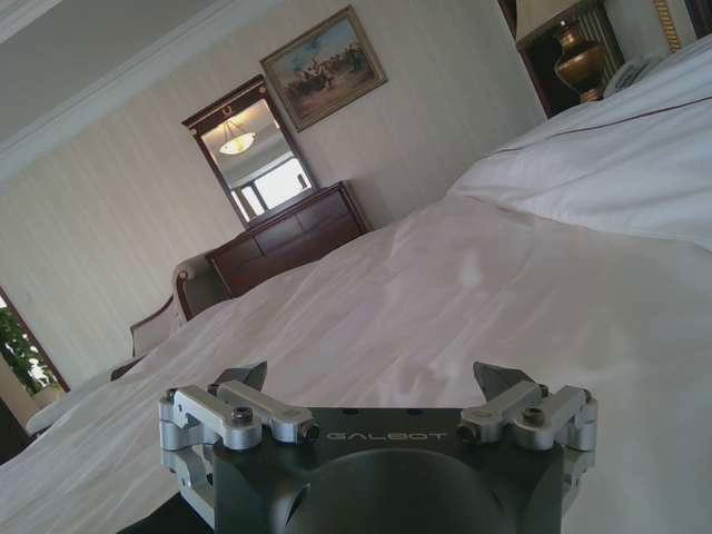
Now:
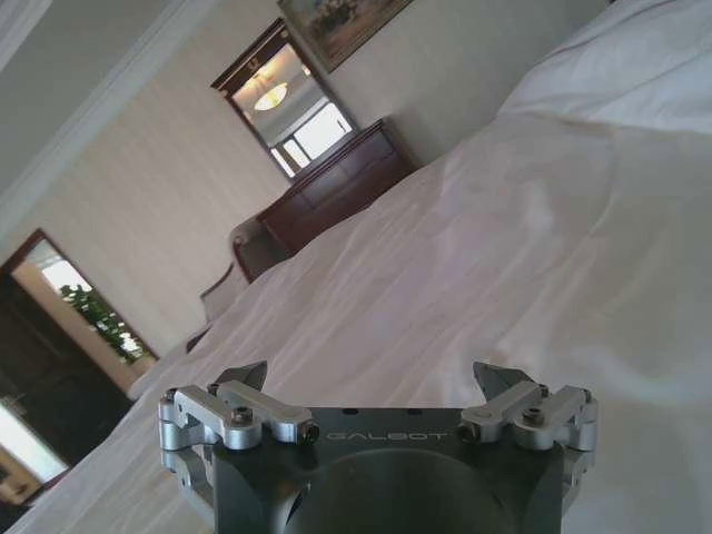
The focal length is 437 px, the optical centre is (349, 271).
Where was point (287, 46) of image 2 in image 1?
[262, 100]
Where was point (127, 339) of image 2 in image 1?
[35, 366]
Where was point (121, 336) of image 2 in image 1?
[30, 361]
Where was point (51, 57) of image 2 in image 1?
[22, 66]
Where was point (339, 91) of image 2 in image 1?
[305, 150]
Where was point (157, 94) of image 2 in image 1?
[125, 120]
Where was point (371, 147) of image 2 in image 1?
[328, 205]
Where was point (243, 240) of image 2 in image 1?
[187, 276]
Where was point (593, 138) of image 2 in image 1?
[519, 223]
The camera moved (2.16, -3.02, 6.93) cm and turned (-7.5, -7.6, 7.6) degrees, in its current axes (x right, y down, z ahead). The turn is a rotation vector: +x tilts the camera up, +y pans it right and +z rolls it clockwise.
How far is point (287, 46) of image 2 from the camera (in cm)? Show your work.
In image 1: (262, 100)
Lens distortion: small
With the camera's turn undone = (262, 100) rotated by (7.5, 7.6, -7.6) degrees = (291, 45)
Disparity in x = 291 - 287 = 4 px, too small to triangulate
Estimated depth ≈ 317.2 cm
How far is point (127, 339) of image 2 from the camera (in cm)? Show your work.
In image 1: (35, 366)
Lens distortion: small
With the camera's turn undone = (35, 366) rotated by (7.5, 7.6, -7.6) degrees = (131, 335)
Disparity in x = 131 - 127 = 4 px, too small to triangulate
Estimated depth ≈ 480.7 cm
